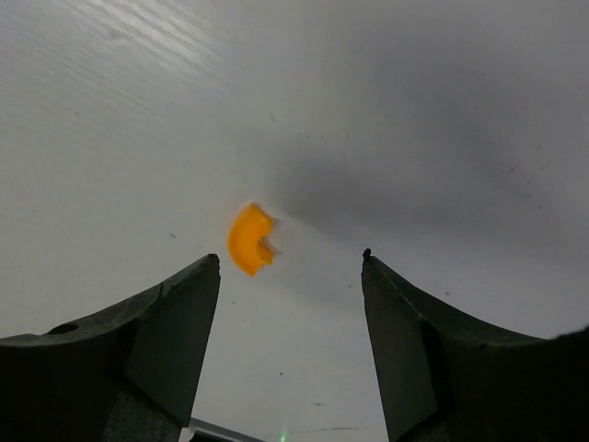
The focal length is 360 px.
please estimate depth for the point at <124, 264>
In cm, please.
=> 22.1 centimeters
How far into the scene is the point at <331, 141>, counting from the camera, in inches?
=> 6.6 inches
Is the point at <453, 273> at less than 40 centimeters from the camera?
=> Yes
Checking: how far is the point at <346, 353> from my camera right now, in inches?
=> 10.2 inches
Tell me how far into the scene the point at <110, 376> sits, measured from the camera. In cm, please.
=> 6.9 centimeters
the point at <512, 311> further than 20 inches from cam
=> No
